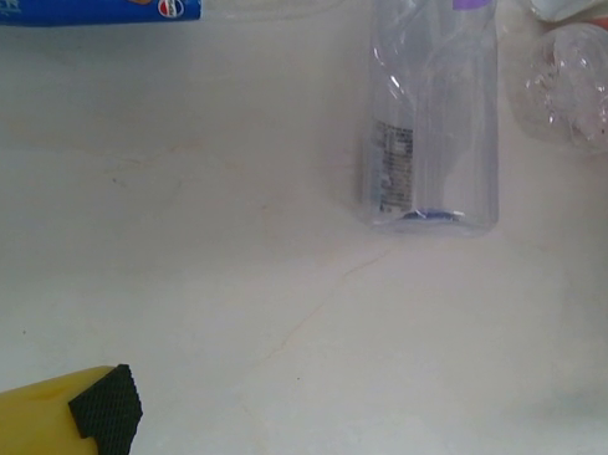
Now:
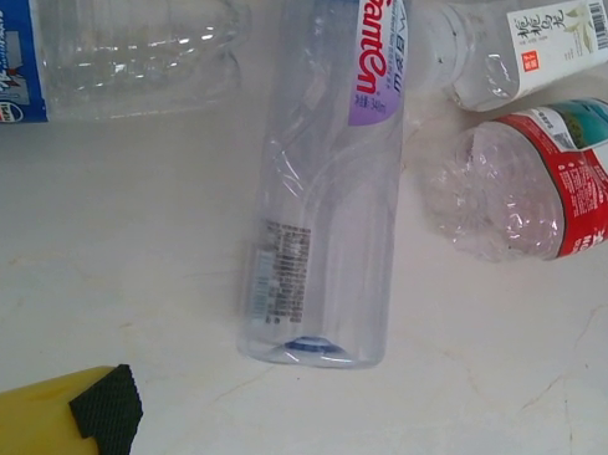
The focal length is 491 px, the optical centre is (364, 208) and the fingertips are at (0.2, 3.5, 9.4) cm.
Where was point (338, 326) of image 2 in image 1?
[450, 197]
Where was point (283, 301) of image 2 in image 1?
[393, 193]
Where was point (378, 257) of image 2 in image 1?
[485, 134]
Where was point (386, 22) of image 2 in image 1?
out of view
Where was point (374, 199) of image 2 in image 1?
[477, 82]
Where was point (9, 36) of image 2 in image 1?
out of view
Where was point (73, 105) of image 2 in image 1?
[221, 3]
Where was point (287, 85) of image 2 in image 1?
out of view
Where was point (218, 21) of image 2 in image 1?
out of view
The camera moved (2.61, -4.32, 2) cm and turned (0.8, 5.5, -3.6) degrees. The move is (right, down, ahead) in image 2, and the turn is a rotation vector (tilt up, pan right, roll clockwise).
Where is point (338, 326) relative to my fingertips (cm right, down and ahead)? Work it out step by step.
Same point in image 1: (450, 197)
Lens distortion: small
Without the rotation = (450, 197) rotated by (-0.8, -5.5, 3.6) degrees = (402, 208)
Parallax in y = 208 - 326 = -118 px
Pixels from centre = 208 - 208 = 0 px
Depth = (focal length × move down - pixels from centre × move ahead) / parallax = (491 × (-4.32) - 0 × 2) / (-118) = (-2121.12 - 0) / (-118) = -2121.12 / (-118) = 18.0 cm
Right of the camera = (x - centre x) × depth / focal length = (338 - 364) × 18.0 / 491 = -1.0 cm
Down from the camera = (y - centre y) × depth / focal length = (326 - 208) × 18.0 / 491 = 4.3 cm
From the fingertips = (right, down, depth) - fingertips = (-1.0, 4.3, 18.0) - (0.2, 3.5, 9.4) = (-1.2, 0.8, 8.6) cm
Would closing now pinch that exact spot? no
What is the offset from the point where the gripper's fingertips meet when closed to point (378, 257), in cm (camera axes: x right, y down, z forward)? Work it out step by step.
Same point in image 1: (485, 134)
Lens distortion: small
Without the rotation = (485, 134) rotated by (-0.8, -5.5, 3.6) degrees = (440, 148)
Parallax in y = 148 - 257 = -109 px
Pixels from centre = 148 - 208 = -60 px
Depth = (focal length × move down - pixels from centre × move ahead) / parallax = (491 × (-4.32) - (-60) × 2) / (-109) = (-2121.12 - (-120)) / (-109) = -2001.12 / (-109) = 18.4 cm
Right of the camera = (x - centre x) × depth / focal length = (378 - 364) × 18.4 / 491 = 0.5 cm
Down from the camera = (y - centre y) × depth / focal length = (257 - 208) × 18.4 / 491 = 1.8 cm
From the fingertips = (right, down, depth) - fingertips = (0.5, 1.8, 18.4) - (0.2, 3.5, 9.4) = (0.3, -1.7, 9.0) cm
Would closing now pinch that exact spot? no
